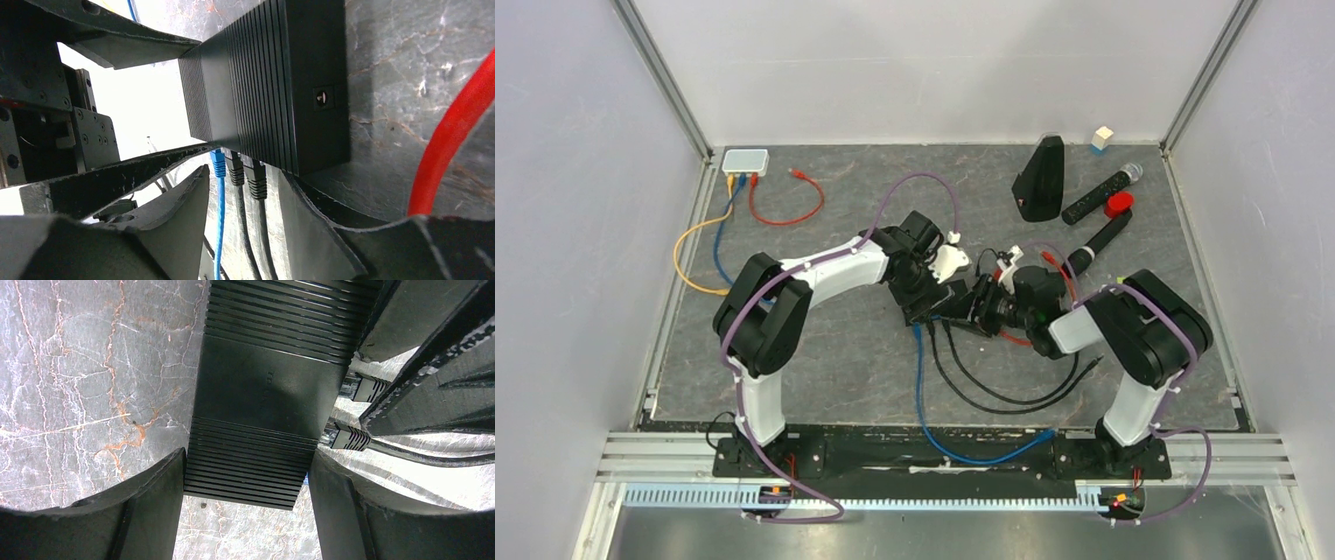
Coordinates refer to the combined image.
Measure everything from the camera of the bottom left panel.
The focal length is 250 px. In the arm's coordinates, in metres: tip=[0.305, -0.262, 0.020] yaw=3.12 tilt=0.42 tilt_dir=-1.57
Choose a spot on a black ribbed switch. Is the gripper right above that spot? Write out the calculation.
Black ribbed switch: pixel (262, 397)
Where the gripper would land: (248, 452)
Error right in the picture ≈ 0.007 m
Error up in the picture ≈ 0.041 m
Picture right, in the arm's axes = (cos(yaw), sin(yaw)) = (cos(3.12), sin(3.12)) = (-1.000, 0.022)
Picture up, in the arm's axes = (-sin(yaw), cos(yaw)) = (-0.022, -1.000)
Move = error right × picture right + error up × picture up = 0.007 × (-1.000, 0.022) + 0.041 × (-0.022, -1.000) = (-0.008, -0.041) m
Target = tip + move = (0.305, -0.262) + (-0.008, -0.041) = (0.297, -0.303) m
Length of the move = √((-0.008)² + (-0.041)²) = 0.042 m
Lined up (within 0.02 m)? 0.042 ≥ 0.02, so no
